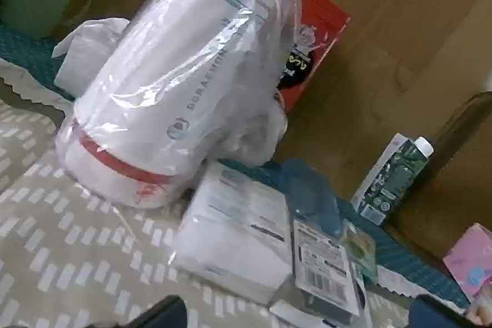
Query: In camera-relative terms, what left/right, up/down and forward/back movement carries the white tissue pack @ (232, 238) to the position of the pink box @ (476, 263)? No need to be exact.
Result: Right by 253 mm, down by 58 mm, forward by 288 mm
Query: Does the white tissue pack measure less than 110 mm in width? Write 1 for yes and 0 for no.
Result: 1
